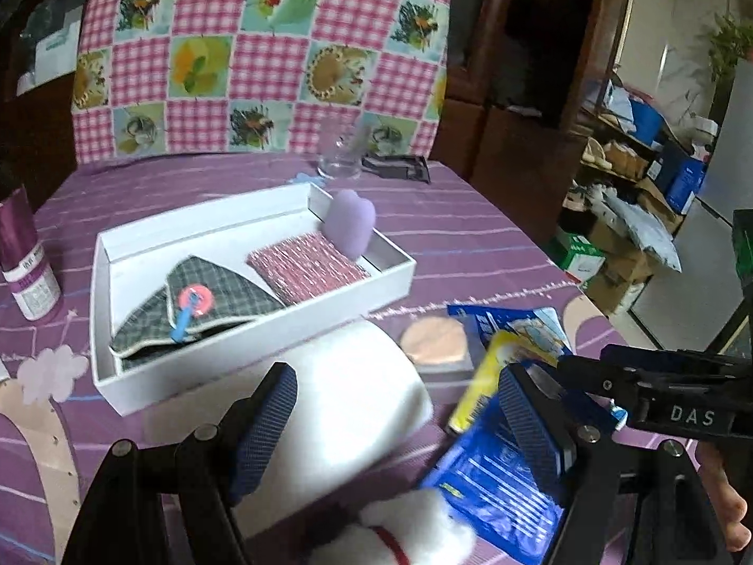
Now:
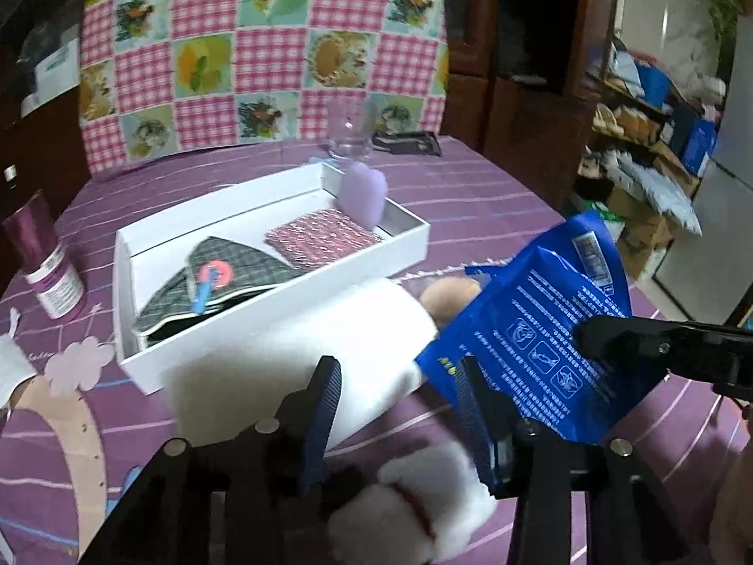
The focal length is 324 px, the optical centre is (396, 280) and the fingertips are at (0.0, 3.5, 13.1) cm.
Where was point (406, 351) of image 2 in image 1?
[388, 398]
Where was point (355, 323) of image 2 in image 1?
[340, 369]
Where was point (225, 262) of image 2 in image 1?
[206, 286]
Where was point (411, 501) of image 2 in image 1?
[390, 541]
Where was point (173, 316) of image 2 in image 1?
[152, 339]
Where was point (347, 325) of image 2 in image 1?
[331, 371]
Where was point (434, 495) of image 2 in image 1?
[412, 536]
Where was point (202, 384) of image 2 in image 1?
[179, 418]
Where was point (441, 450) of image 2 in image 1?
[420, 495]
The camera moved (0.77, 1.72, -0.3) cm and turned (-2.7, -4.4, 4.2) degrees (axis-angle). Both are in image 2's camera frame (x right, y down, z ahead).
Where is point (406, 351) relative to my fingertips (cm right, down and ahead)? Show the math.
Match in image 1: (388, 398)
Lens distortion: too large to triangulate
Depth by eye ≈ 16.5 cm
Right of the camera = (x - centre x) × depth / focal length = (406 - 396) × 16.5 / 324 = 0.5 cm
Down from the camera = (y - centre y) × depth / focal length = (351 - 280) × 16.5 / 324 = 3.6 cm
From the fingertips = (right, down, depth) - fingertips = (0.5, 3.6, 16.5) - (0.0, 3.5, 13.1) = (0.5, 0.1, 3.4) cm
Would the fingertips close on that exact spot? no
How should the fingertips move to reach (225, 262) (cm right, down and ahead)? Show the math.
Match in image 1: (206, 286)
Lens distortion: too large to triangulate
Depth by eye ≈ 21.6 cm
Right of the camera ≈ -12.7 cm
Down from the camera ≈ -1.4 cm
From the fingertips = (right, down, depth) - fingertips = (-12.7, -1.4, 21.6) - (0.0, 3.5, 13.1) = (-12.7, -4.9, 8.5) cm
Would the fingertips close on that exact spot? no
